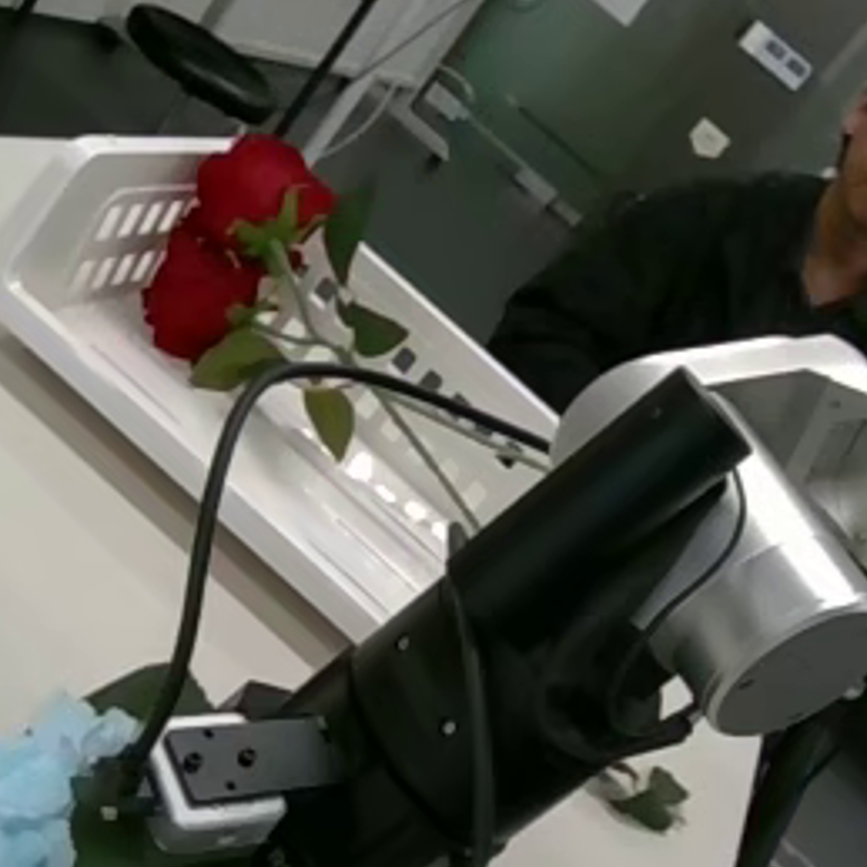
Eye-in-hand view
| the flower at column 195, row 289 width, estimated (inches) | 2.2 |
